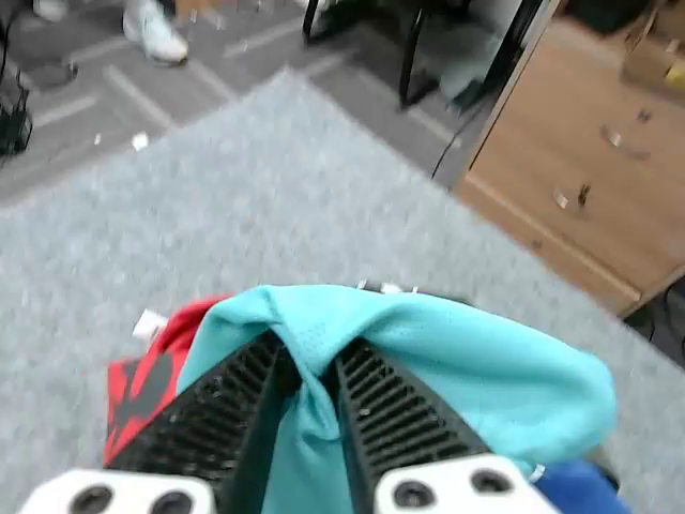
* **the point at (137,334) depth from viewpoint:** 15 inches
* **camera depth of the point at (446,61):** 68 inches
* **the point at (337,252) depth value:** 17 inches
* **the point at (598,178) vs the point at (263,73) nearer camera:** the point at (598,178)
